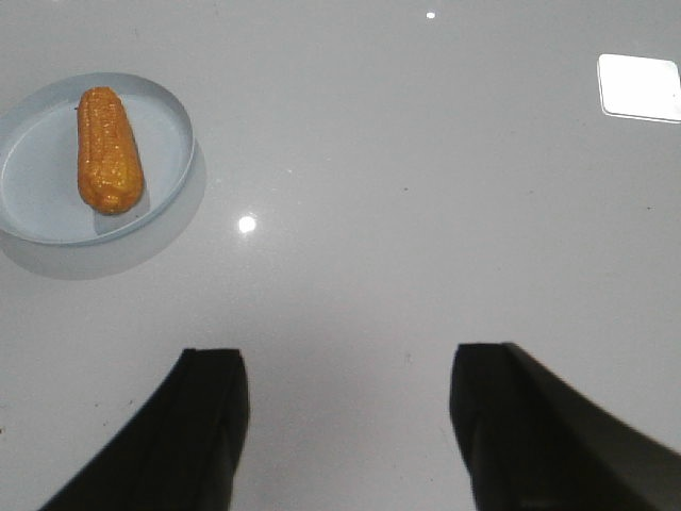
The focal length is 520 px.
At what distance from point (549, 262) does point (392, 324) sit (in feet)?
0.463

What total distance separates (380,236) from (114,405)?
23.6 cm

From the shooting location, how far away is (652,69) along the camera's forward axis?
1.759 ft

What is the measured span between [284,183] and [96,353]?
201mm

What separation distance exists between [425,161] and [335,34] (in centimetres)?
18.5

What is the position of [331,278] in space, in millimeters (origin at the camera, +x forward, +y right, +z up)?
(418, -4, -28)

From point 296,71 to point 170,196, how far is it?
18.7 cm

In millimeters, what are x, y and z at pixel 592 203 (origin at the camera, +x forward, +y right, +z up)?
(456, 220, 34)

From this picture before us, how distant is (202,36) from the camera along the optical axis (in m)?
0.552

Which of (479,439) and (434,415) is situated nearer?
(479,439)

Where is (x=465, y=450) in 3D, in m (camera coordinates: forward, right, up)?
(0.105, 0.026, -0.041)

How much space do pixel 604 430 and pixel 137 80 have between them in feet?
1.703

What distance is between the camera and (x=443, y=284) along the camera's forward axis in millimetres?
416

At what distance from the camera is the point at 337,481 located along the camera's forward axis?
34.7cm

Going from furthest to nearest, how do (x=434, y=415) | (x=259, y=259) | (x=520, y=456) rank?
(x=259, y=259) → (x=434, y=415) → (x=520, y=456)

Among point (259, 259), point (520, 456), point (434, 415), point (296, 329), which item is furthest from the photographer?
point (259, 259)

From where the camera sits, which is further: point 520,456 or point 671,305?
point 671,305

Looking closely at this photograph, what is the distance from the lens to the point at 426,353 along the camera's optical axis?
39.0 cm

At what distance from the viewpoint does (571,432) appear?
80 millimetres

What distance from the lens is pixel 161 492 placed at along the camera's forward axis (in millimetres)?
74

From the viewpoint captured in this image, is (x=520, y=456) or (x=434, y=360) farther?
(x=434, y=360)

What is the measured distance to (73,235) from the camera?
436mm

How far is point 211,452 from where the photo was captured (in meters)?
0.083
